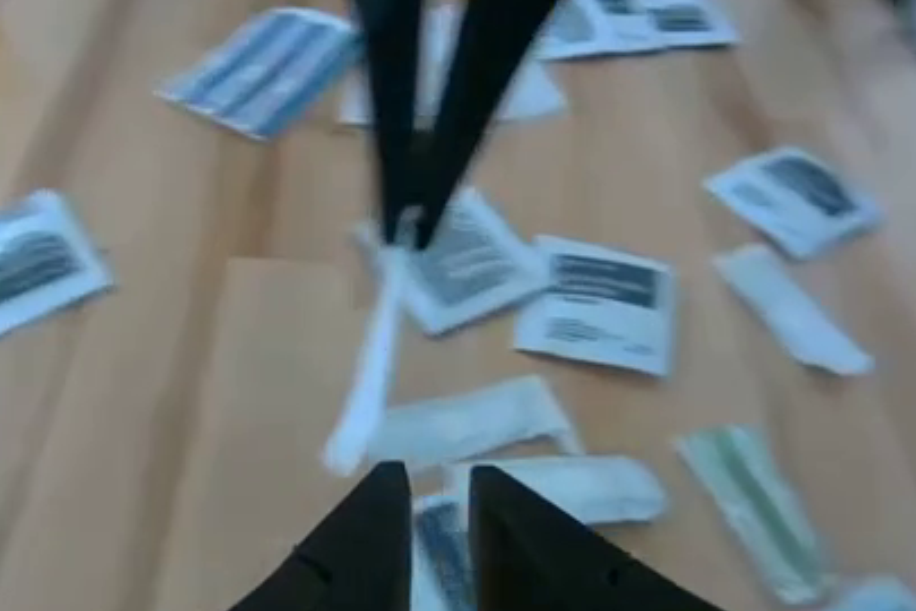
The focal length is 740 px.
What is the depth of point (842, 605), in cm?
19.4
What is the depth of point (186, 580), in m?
0.192
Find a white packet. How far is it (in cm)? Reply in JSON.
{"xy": [817, 345], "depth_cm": 24.6}
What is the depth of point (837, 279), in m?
0.266
